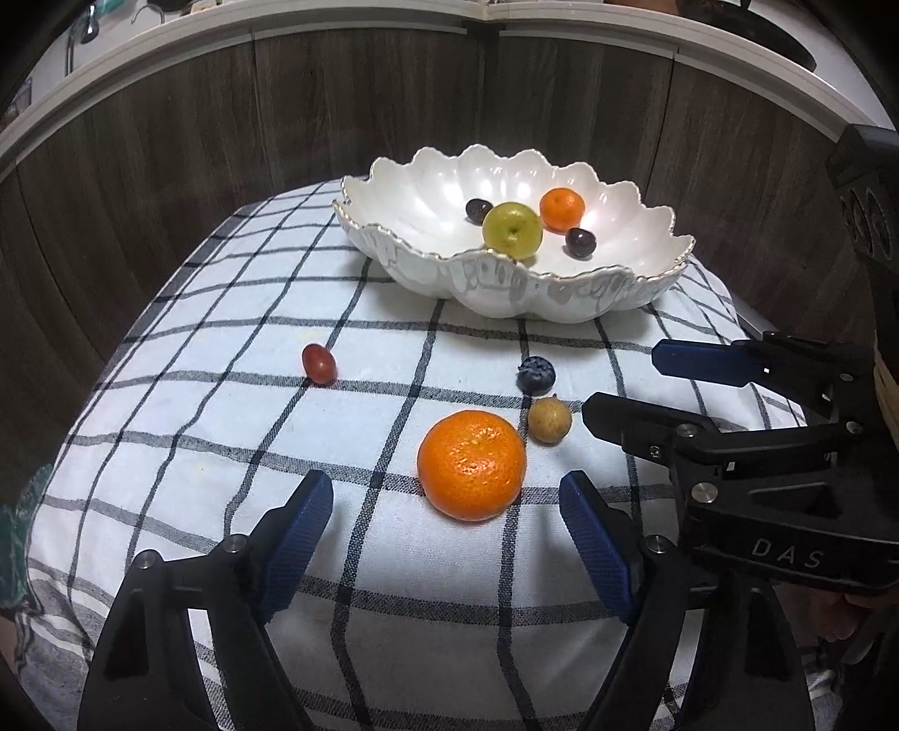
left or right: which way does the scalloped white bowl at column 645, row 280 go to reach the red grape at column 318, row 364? left
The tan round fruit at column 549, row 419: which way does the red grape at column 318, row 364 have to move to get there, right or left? right
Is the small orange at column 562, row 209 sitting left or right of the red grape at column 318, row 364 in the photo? right
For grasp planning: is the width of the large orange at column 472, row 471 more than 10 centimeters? no
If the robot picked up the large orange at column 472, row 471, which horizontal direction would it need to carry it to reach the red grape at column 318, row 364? left
